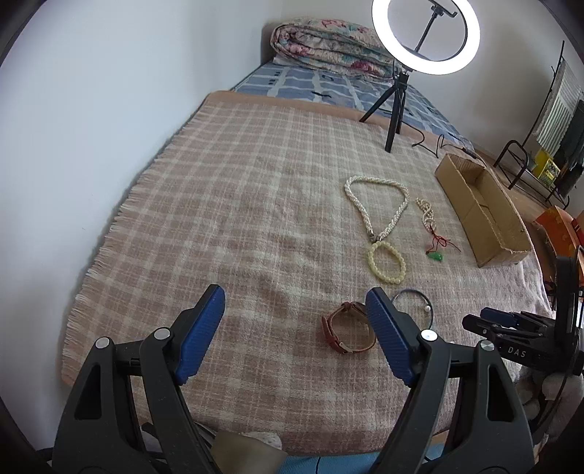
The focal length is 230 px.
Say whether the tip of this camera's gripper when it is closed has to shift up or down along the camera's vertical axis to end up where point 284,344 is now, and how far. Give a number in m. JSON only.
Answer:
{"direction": "down", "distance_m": 0.084}

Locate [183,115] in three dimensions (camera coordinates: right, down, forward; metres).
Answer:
(-0.260, -0.270, 0.437)

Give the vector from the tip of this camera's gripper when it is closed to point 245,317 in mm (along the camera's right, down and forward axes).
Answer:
(-51, 58, 94)

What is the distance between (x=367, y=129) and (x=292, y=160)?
0.27 m

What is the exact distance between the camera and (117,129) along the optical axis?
0.24m

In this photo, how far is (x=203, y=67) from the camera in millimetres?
438

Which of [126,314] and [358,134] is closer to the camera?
[126,314]

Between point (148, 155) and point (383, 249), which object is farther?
point (148, 155)

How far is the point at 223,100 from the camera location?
0.52 metres

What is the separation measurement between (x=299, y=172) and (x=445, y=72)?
0.43 metres

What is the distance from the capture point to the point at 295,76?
2.726ft

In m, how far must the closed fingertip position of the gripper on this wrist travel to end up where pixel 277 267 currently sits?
0.14

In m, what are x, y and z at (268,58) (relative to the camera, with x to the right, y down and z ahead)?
(-0.150, -1.043, 1.075)

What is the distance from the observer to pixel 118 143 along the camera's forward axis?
0.26 meters

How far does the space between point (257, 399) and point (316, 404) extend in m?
0.06

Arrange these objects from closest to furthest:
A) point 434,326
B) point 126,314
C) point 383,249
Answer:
1. point 126,314
2. point 434,326
3. point 383,249

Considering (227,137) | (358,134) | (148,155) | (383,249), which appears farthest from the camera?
(358,134)

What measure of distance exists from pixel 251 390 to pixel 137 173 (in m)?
0.39

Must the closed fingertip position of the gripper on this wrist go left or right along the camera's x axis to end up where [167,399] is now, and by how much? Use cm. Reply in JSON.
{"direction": "left", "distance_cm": 3.4}

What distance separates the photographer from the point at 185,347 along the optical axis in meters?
0.06

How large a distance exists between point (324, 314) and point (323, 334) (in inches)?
0.93

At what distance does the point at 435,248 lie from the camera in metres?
0.31

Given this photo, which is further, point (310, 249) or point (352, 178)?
point (352, 178)

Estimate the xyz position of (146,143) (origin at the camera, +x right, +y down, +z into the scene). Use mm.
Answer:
(-273, -162, 332)

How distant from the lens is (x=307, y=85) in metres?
0.75

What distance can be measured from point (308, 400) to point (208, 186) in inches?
12.39

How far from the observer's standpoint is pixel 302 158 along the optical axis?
15.62 inches
